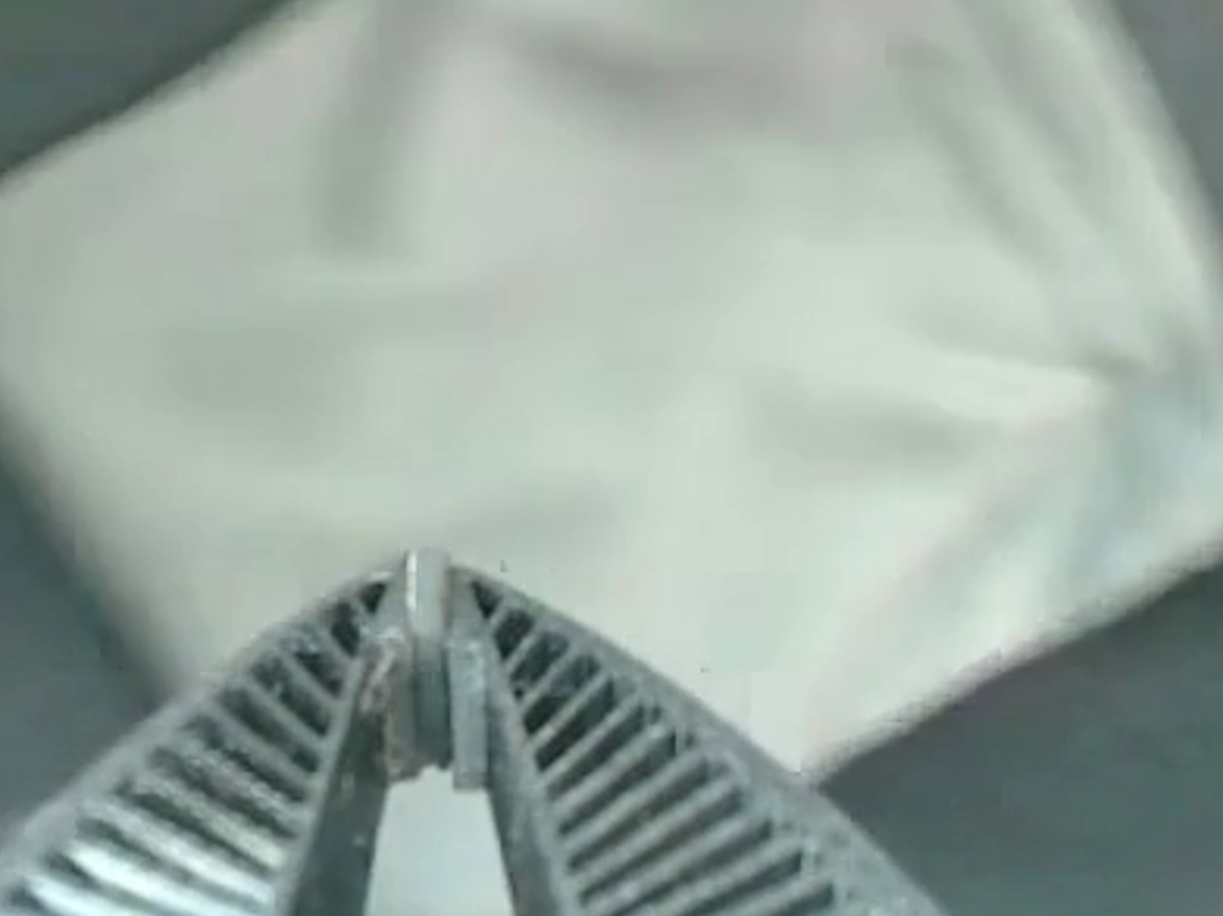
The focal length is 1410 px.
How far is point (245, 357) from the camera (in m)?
0.269
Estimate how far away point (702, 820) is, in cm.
9.8
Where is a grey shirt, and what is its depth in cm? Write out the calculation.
Location: (602, 298)
Edge pixels: (113, 609), (1141, 63)
Size in pixels = sqrt((1141 - 113)**2 + (609 - 63)**2) = 1164 px
True size ~ 22.2 cm
Distance = focal length * true size / size in pixels = 1410 * 22.2 / 1164 = 26.9 cm
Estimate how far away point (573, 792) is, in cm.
10.2
